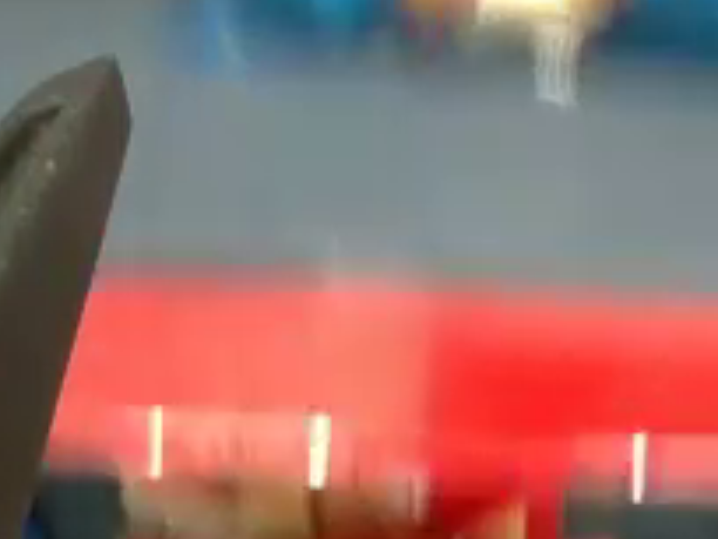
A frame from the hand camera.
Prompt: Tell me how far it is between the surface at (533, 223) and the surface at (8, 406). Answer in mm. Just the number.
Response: 204

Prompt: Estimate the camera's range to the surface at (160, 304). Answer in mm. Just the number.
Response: 286

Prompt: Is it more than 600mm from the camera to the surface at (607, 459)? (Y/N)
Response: N

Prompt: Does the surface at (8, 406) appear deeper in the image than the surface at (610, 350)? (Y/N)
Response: N

